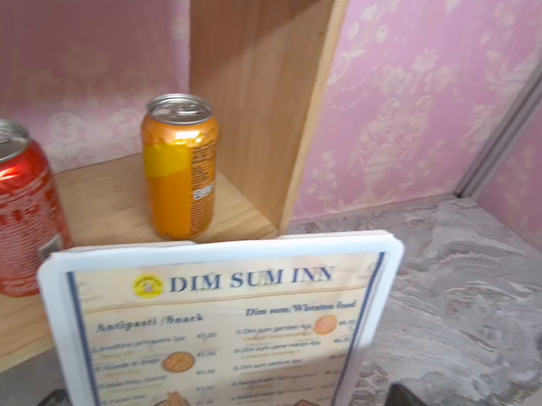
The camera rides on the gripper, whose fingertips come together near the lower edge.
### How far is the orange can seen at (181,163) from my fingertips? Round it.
Approximately 19 centimetres.

